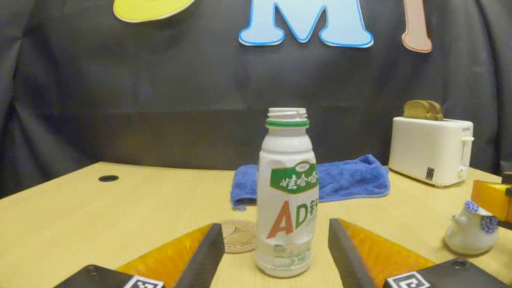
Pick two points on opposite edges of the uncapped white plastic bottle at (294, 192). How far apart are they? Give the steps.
Actual size ~ 5.5 cm
Endpoints: (257, 191), (319, 193)
Size in the image = sqrt((319 - 257)**2 + (193 - 191)**2) = 62 px
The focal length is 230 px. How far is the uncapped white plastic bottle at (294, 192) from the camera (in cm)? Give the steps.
Depth = focal length * actual size / size in the image = 230 * 5.5 / 62 = 20.4 cm
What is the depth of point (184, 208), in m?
0.379
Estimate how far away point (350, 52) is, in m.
0.590
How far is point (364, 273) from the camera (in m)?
0.078
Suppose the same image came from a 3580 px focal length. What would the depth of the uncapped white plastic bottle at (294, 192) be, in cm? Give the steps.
Depth = focal length * actual size / size in the image = 3580 * 5.5 / 62 = 317.6 cm
